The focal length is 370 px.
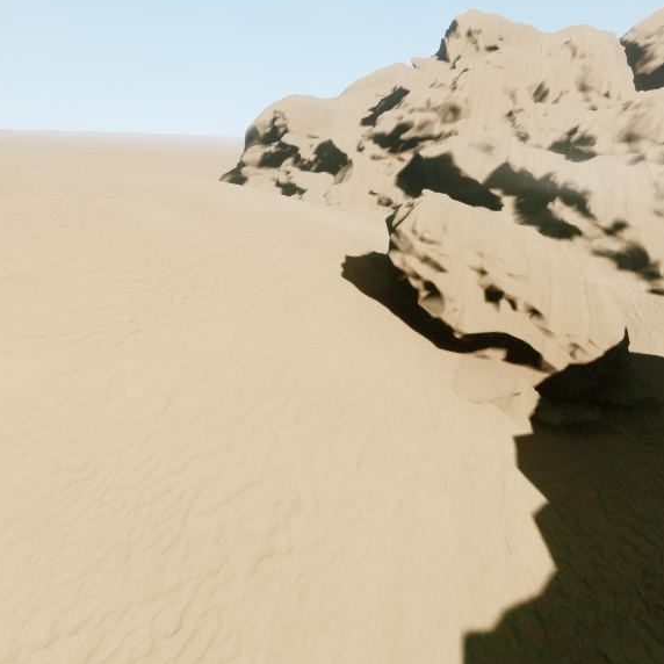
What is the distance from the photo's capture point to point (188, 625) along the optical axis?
16.4ft

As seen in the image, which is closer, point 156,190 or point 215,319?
point 215,319

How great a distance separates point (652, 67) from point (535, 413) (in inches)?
3010

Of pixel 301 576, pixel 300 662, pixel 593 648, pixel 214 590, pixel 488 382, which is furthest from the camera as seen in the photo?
pixel 488 382

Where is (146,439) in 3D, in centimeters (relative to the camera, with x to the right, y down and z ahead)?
(-344, 198, 692)

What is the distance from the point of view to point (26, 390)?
6.97 m

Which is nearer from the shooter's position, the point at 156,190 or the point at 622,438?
the point at 622,438

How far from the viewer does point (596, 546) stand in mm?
7982

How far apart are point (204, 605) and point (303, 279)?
10923 millimetres

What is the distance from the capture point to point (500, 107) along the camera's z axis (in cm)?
4586

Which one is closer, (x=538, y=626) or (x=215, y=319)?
(x=538, y=626)

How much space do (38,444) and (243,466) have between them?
135 inches

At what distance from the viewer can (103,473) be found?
6230 mm

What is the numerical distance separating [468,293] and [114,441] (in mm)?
11098

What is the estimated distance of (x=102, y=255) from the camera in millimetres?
11642

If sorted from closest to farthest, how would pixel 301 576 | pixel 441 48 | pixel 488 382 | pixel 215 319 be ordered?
pixel 301 576
pixel 215 319
pixel 488 382
pixel 441 48

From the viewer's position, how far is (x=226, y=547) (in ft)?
19.2

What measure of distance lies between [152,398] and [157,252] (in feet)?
23.2

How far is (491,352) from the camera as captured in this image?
1289cm

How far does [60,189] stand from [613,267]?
32610mm

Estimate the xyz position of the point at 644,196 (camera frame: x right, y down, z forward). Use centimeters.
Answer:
(2245, -975, 2665)

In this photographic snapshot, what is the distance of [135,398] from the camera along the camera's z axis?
7518 mm

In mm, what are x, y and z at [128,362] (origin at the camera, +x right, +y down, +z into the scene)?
(-4491, 666, 8156)
